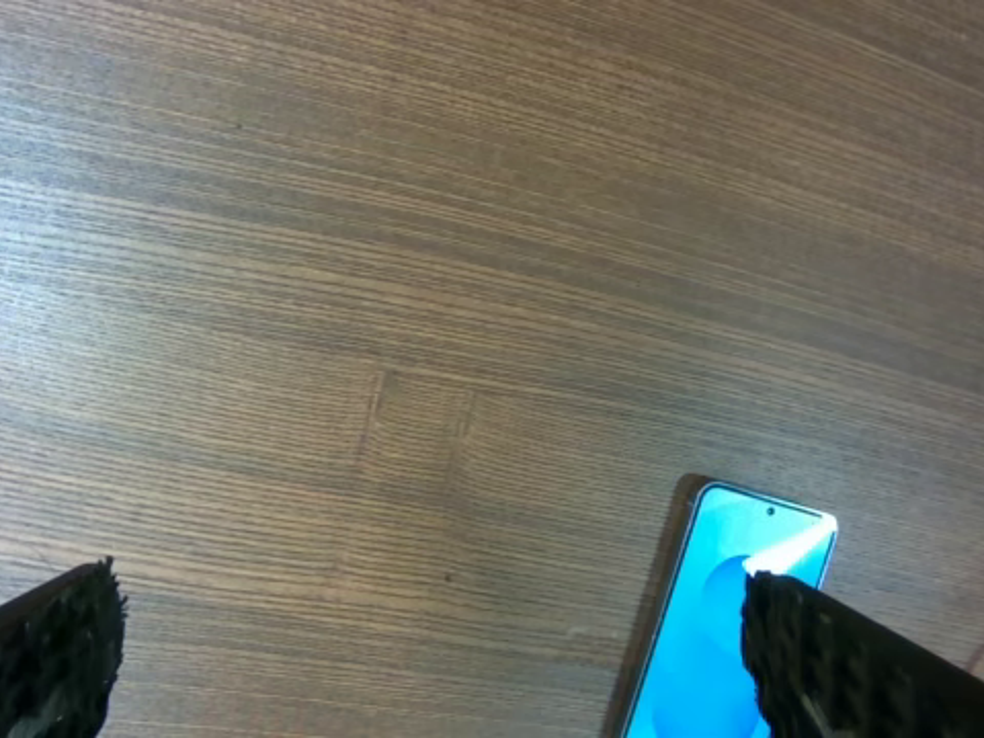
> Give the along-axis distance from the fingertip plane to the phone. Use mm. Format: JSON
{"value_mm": 156}
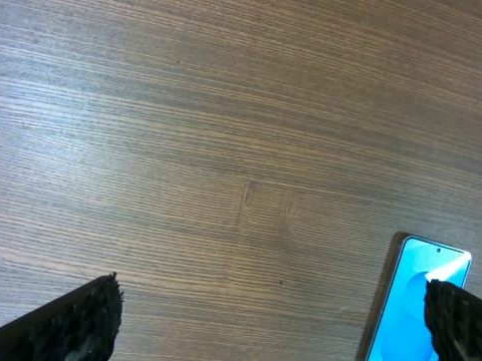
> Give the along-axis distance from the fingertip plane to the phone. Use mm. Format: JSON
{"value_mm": 156}
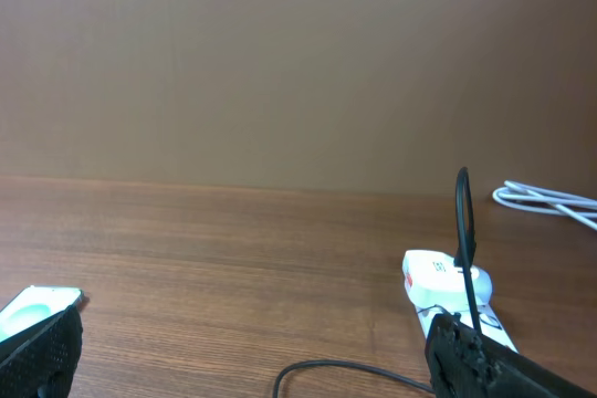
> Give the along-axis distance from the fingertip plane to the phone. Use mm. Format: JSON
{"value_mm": 217}
